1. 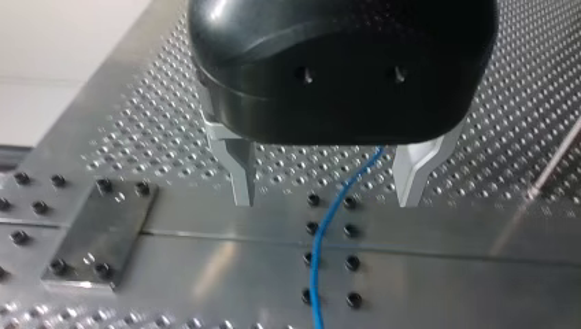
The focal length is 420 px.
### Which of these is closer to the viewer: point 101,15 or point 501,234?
point 501,234

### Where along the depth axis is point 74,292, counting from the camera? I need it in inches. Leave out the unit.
11

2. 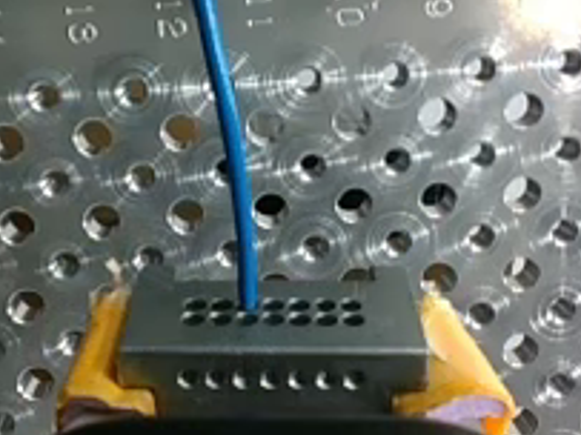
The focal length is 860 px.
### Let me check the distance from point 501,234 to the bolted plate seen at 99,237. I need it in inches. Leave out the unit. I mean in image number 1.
12

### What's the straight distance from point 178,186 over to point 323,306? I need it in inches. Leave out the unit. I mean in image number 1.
6

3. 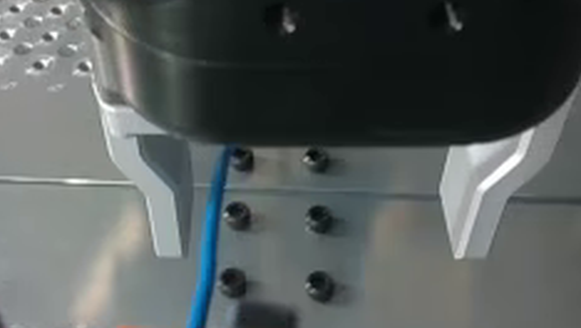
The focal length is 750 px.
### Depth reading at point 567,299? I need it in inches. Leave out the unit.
10

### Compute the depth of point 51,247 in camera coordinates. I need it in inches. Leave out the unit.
11

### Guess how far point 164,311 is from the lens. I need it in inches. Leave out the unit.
10

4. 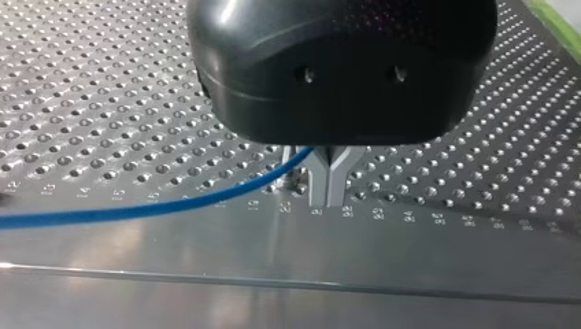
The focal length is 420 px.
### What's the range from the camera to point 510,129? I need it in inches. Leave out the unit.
14

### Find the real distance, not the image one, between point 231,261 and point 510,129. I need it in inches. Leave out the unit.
11

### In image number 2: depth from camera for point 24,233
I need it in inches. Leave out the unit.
8

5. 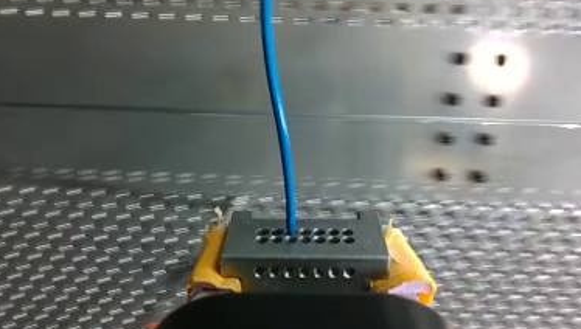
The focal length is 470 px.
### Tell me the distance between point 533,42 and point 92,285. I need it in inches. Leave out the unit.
16

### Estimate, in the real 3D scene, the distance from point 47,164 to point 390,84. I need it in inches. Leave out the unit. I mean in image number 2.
3

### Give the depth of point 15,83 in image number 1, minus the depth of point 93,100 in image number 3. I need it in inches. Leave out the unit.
53

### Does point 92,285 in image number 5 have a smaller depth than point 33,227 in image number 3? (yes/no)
No.

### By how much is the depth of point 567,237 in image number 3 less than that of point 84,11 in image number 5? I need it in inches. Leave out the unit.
3

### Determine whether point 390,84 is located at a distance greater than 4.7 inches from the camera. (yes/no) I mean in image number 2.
Yes.

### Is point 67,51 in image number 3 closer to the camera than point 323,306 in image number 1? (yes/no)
No.

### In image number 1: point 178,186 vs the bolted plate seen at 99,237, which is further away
point 178,186

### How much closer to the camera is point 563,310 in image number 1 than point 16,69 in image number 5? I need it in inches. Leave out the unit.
3

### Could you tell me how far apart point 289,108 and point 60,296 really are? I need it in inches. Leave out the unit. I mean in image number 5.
11

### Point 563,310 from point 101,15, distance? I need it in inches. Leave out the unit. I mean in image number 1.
62

